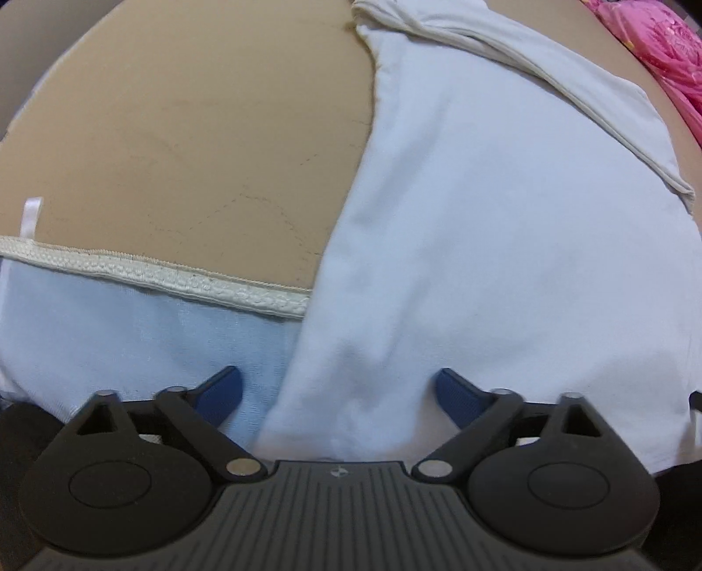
Of the spot at pixel (478, 52) and the spot at pixel (154, 317), the one with the larger depth is the spot at pixel (478, 52).
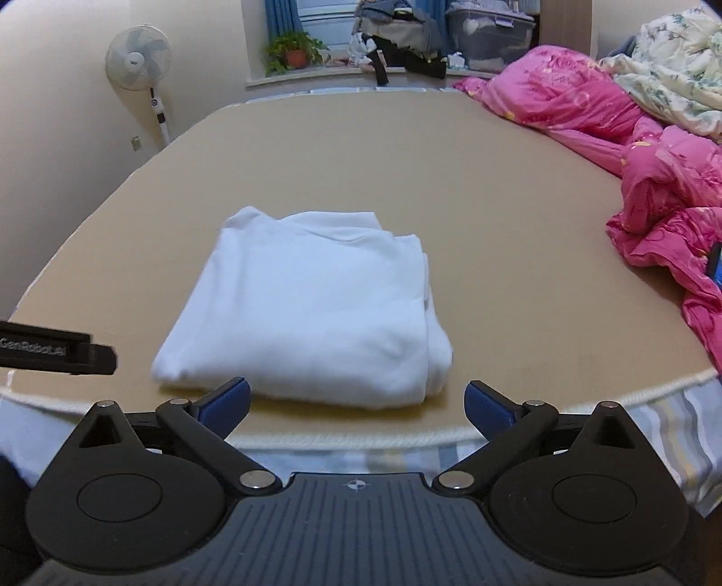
Of the spot at pixel (303, 444) and the spot at pixel (425, 69), the one with the larger depth is the spot at pixel (425, 69).
